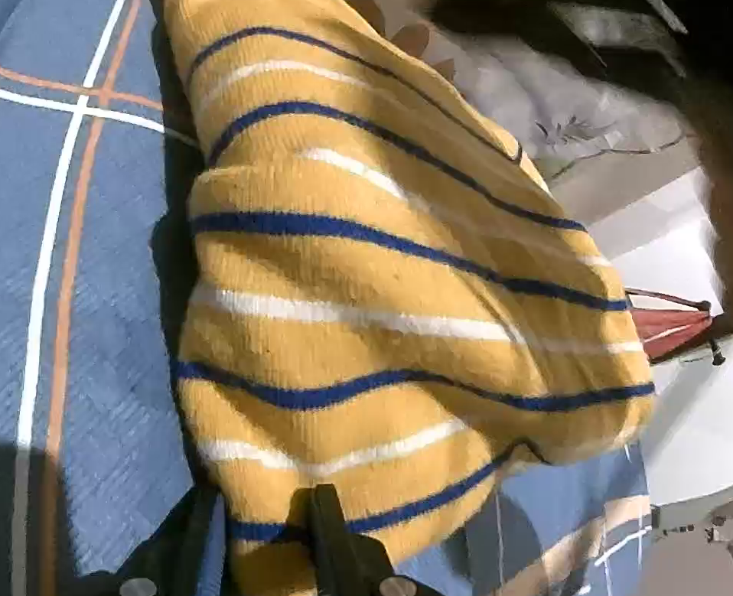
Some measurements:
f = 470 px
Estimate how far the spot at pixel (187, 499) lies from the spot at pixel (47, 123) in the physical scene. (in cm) about 11.6 centimeters
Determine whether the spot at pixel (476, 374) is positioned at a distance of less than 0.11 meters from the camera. no
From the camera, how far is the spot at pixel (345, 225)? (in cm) about 11.6 centimeters
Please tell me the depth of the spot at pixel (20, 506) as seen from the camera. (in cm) about 7.1 centimeters
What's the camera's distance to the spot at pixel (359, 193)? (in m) about 0.124 meters
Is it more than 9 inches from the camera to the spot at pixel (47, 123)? no
